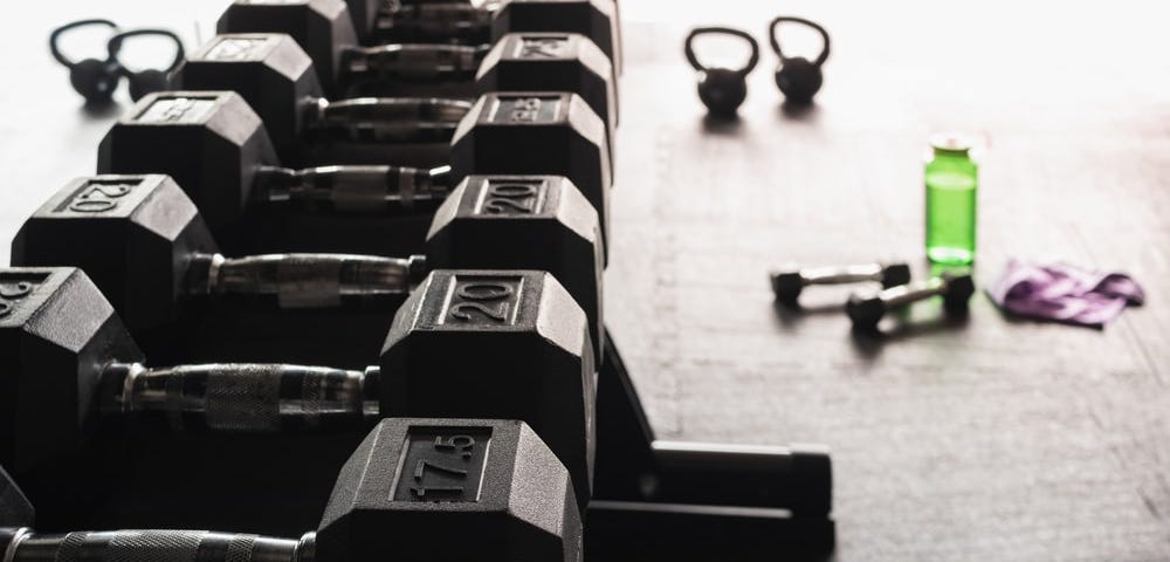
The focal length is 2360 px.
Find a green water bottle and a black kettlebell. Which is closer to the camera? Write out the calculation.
Green water bottle: pixel (950, 200), depth ≈ 393.6 cm
Black kettlebell: pixel (722, 79), depth ≈ 468.6 cm
Comparison: 393.6 < 468.6
Closer: green water bottle
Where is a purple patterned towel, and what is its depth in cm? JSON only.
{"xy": [1065, 293], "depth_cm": 370.6}
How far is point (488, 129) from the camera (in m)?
2.373
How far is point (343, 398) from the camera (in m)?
2.131
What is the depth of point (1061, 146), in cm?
448.3
